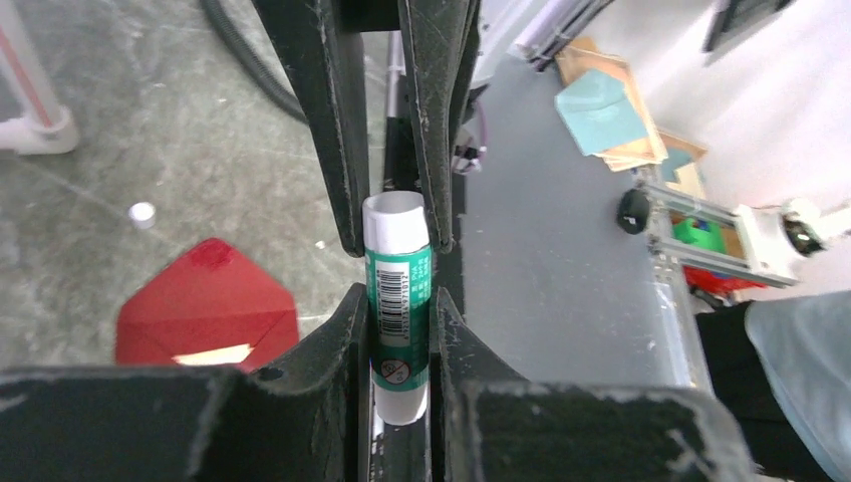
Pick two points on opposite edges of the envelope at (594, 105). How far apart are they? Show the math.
True size ≈ 15.5 cm
Opposite edges: (580, 78), (616, 146)
Size in the image = √((616 - 580)² + (146 - 78)²) = 77 px
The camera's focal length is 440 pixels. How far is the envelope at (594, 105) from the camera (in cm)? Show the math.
Depth = focal length × true size / size in the image = 440 × 15.5 / 77 = 88.6 cm
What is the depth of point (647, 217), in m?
0.762
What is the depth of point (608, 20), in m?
0.972
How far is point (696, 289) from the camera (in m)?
1.049
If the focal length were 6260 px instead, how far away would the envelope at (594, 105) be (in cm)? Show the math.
Depth = focal length × true size / size in the image = 6260 × 15.5 / 77 = 1260.1 cm
